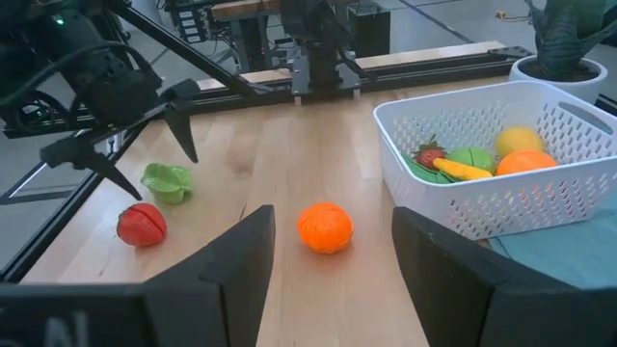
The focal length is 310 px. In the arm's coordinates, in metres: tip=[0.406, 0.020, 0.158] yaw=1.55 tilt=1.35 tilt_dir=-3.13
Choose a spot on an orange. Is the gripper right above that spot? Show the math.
Orange: pixel (324, 228)
Spot straight below the gripper: below the image
Error right in the image ≈ -0.014 m
Error up in the image ≈ 0.131 m
Image right, in the arm's axes = (cos(yaw), sin(yaw)) = (cos(1.55), sin(1.55)) = (0.021, 1.000)
Image up, in the arm's axes = (-sin(yaw), cos(yaw)) = (-1.000, 0.021)
Move = error right × image right + error up × image up = -0.014 × (0.021, 1.000) + 0.131 × (-1.000, 0.021) = (-0.131, -0.011) m
Target = tip + move = (0.406, 0.020) + (-0.131, -0.011) = (0.275, 0.009) m
Length of the move = √((-0.131)² + (-0.011)²) = 0.131 m
Lined up (within 0.02 m)? 0.131 ≥ 0.02, so no
